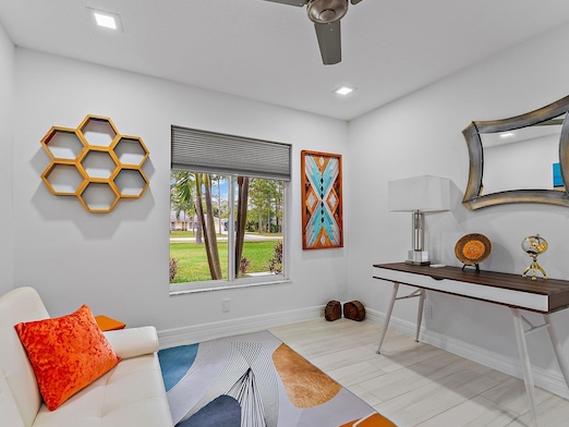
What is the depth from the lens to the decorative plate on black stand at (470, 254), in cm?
249.8
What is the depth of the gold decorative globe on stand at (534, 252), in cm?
210.6
